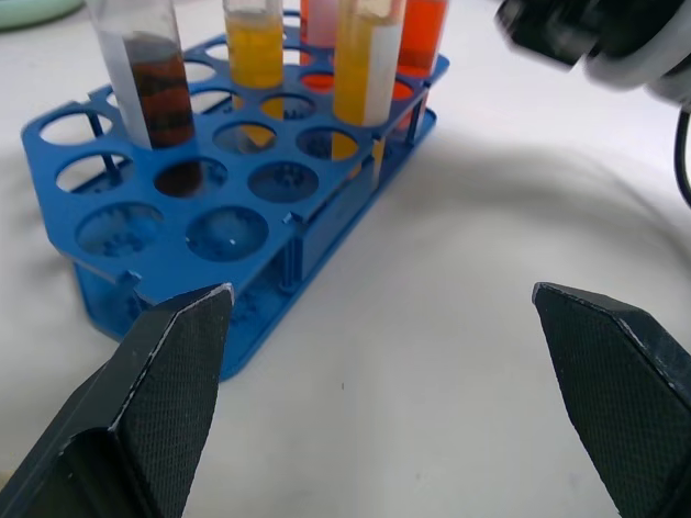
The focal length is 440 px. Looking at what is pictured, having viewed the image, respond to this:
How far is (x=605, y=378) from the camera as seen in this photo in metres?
0.075

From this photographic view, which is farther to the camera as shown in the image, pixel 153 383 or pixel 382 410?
pixel 382 410

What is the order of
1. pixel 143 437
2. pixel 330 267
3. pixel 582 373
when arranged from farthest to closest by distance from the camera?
pixel 330 267 → pixel 582 373 → pixel 143 437

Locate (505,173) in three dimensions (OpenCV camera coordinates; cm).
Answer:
(9.9, -5.3, 26.8)

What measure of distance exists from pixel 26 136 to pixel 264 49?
0.387 feet

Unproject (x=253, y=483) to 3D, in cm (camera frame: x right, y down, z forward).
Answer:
(-2.9, 7.0, 13.5)

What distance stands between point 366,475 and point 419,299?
80mm

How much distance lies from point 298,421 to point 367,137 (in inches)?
5.16

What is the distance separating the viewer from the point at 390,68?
7.92 inches

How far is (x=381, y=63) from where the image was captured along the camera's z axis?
19.7 centimetres

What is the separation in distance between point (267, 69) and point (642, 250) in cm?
22.2

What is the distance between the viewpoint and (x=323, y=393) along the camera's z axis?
0.159m

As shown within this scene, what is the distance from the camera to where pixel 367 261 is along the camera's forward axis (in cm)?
20.8

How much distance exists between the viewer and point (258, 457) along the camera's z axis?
141 mm

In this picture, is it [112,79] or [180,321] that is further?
[112,79]

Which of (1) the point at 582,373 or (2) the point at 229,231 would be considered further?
(2) the point at 229,231

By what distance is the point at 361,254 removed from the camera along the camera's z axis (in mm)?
212

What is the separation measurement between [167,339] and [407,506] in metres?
0.103

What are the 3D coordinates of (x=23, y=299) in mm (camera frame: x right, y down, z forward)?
(-133, 17, 178)

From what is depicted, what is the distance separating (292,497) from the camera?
0.436 ft

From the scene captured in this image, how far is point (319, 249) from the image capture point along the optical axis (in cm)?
20.1

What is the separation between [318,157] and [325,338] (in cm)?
8.9

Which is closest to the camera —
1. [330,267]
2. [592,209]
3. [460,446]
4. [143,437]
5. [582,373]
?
[143,437]
